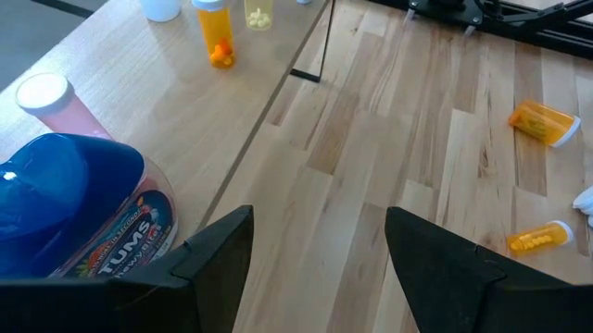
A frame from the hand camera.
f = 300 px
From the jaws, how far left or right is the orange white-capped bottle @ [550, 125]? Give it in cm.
Roughly 32.6 cm right.

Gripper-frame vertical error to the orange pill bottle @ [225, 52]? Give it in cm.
You'd move 6.2 cm up.

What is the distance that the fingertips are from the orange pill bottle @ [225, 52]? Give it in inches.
Close to 7.7 in.

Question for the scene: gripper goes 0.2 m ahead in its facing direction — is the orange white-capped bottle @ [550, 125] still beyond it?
yes

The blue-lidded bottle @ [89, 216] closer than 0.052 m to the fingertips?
no

